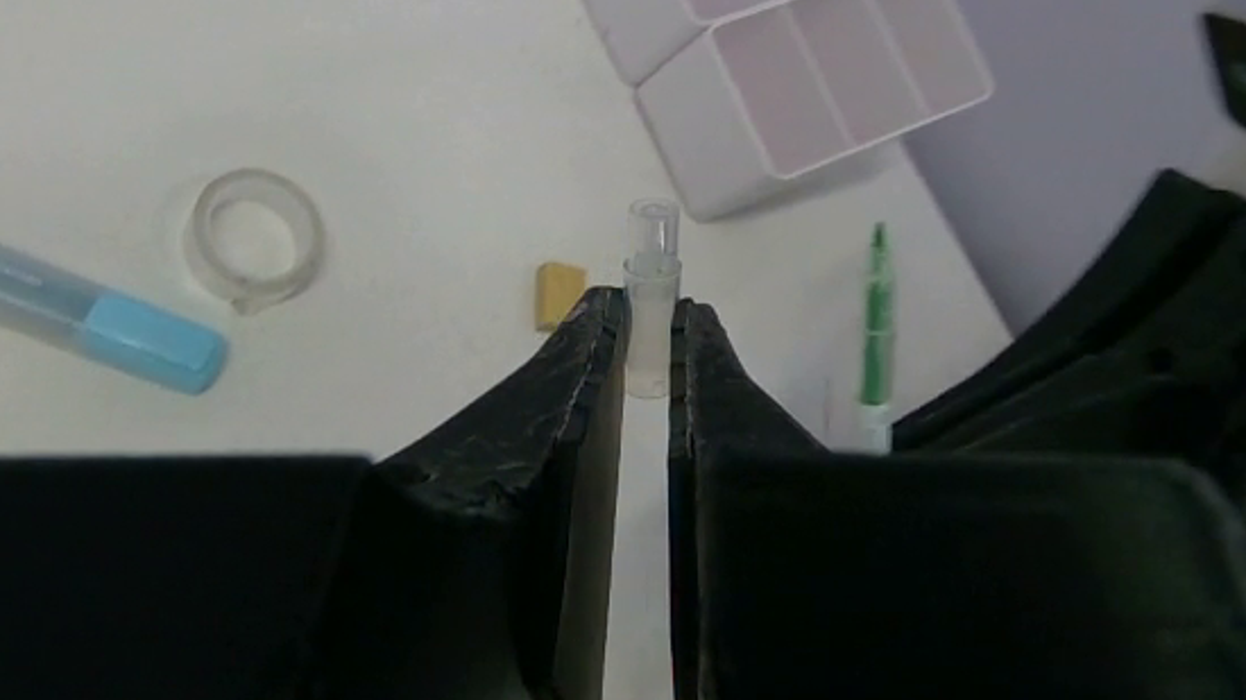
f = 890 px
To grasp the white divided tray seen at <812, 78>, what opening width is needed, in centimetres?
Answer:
roughly 9.3 cm
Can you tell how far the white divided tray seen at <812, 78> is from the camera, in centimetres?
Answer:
roughly 49.7 cm
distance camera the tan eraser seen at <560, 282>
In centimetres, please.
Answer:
roughly 43.4 cm
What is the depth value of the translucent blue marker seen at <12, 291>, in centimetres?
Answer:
roughly 29.3 cm
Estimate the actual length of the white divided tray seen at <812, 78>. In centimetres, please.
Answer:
roughly 19.8 cm
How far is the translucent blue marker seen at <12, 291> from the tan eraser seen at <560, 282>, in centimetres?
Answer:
roughly 21.6 cm
